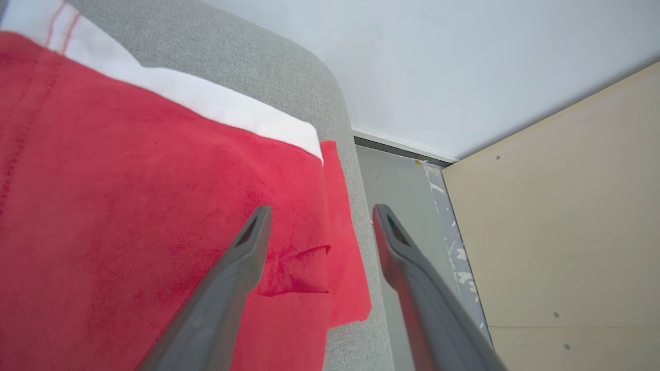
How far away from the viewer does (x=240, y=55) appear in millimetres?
245

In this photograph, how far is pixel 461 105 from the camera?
709mm

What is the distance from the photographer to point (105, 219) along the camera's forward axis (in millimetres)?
112

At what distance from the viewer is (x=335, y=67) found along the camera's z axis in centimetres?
56.6

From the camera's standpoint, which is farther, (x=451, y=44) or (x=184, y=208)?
(x=451, y=44)

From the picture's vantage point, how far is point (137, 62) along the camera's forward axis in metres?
0.177

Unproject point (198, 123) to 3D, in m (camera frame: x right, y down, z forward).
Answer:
(-0.085, -0.040, 0.165)

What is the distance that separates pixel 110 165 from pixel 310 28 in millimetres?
455

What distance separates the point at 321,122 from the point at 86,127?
193mm

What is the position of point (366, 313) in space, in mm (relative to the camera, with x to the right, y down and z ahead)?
(32, 107, 211)

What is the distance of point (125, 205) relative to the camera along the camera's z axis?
119 millimetres

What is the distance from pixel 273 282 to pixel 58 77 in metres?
0.156

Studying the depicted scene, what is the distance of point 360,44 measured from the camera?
0.520 metres

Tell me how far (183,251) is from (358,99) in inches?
24.72

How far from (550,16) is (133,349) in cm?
68.1

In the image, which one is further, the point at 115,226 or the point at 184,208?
the point at 184,208

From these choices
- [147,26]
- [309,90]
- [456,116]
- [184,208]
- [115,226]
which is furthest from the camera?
[456,116]

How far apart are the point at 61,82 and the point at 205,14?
0.568ft

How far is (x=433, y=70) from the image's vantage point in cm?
61.1

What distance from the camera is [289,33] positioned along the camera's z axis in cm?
47.2

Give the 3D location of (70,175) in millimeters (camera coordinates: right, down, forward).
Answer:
(-114, -4, 107)

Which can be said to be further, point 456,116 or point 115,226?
point 456,116

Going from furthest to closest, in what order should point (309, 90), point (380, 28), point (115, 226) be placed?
point (380, 28) → point (309, 90) → point (115, 226)
